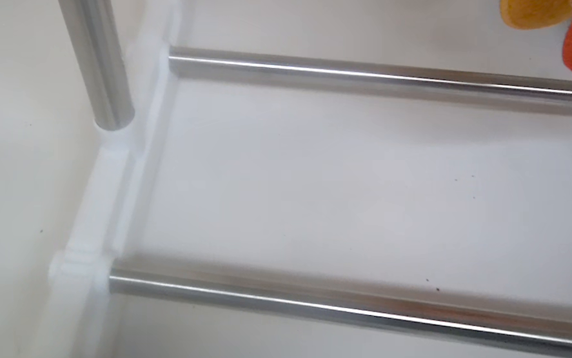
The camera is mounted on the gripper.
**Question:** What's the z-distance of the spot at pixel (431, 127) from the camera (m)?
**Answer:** The depth of the spot at pixel (431, 127) is 0.338 meters.

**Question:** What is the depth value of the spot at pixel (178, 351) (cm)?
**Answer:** From the viewpoint of this photo, the spot at pixel (178, 351) is 22.3 centimeters away.

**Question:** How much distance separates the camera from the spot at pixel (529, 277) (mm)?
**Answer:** The z-distance from the camera to the spot at pixel (529, 277) is 284 millimeters.

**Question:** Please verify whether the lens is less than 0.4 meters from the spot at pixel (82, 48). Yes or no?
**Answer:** yes

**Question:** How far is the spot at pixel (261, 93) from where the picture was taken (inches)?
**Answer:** The spot at pixel (261, 93) is at a depth of 13.2 inches.

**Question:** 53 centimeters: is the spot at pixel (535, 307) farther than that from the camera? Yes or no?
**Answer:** no

